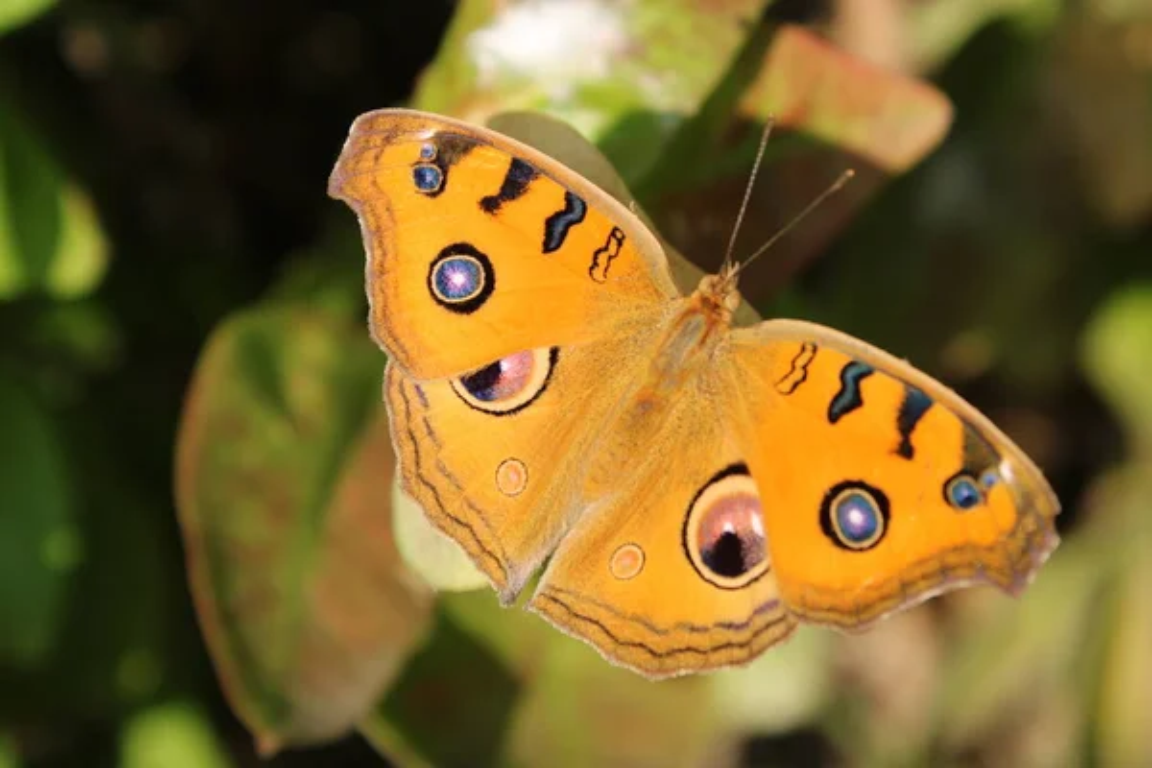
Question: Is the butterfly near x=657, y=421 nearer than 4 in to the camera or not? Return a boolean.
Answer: False

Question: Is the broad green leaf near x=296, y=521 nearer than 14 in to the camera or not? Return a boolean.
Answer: True

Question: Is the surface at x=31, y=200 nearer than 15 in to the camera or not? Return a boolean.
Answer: True

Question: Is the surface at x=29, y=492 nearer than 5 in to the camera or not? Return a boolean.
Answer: False

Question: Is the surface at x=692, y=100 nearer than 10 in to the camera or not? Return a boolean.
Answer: True

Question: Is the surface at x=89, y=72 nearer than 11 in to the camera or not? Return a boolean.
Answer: True

